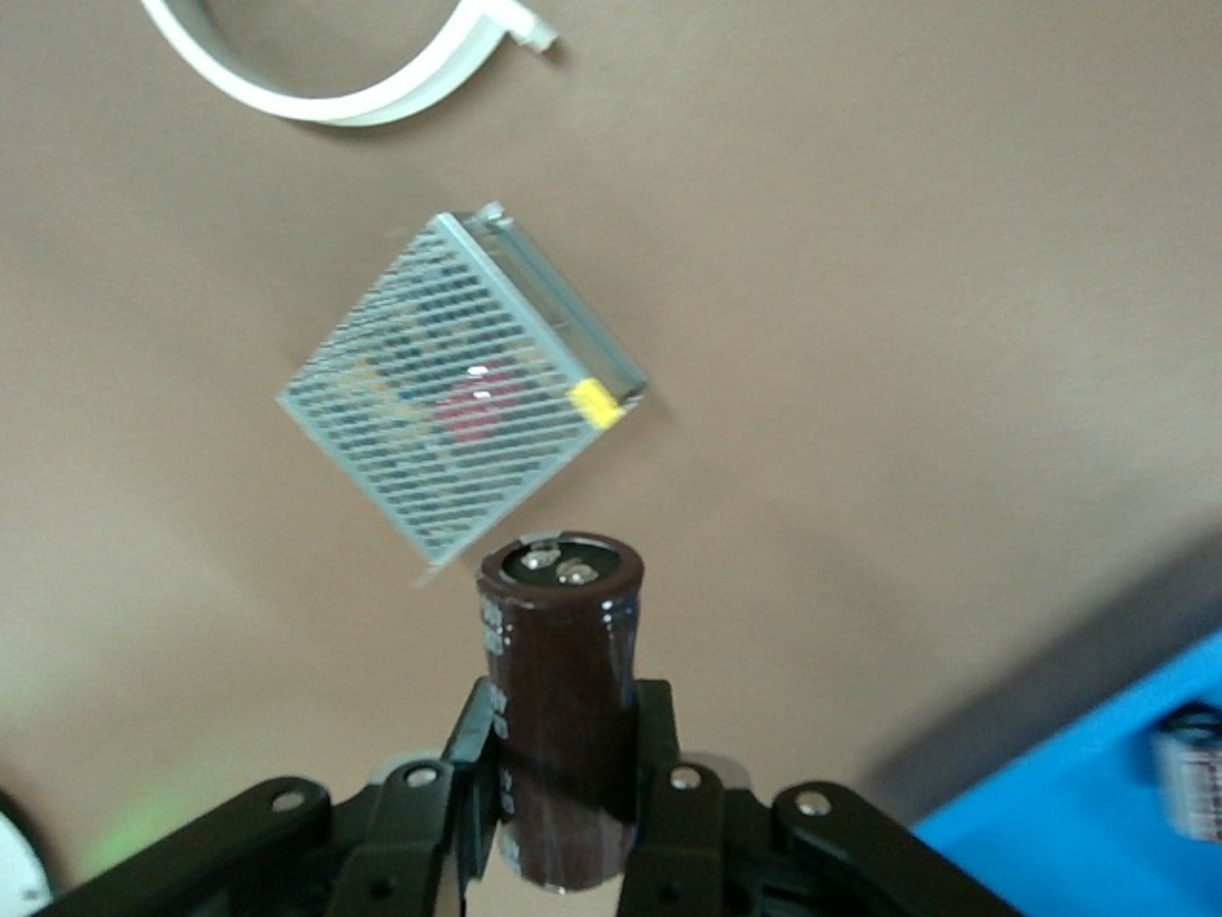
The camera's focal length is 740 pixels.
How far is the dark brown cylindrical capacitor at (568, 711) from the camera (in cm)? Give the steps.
Actual size ≈ 2.6 cm
Opposite edges: (495, 711), (638, 711)
Size in the image = 638 - 495 = 143 px
Distance from the camera = focal length * actual size / size in the image = 740 * 2.6 / 143 = 13.5 cm
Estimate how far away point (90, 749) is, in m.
0.462
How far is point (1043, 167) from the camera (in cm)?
25.5
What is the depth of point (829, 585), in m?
0.321
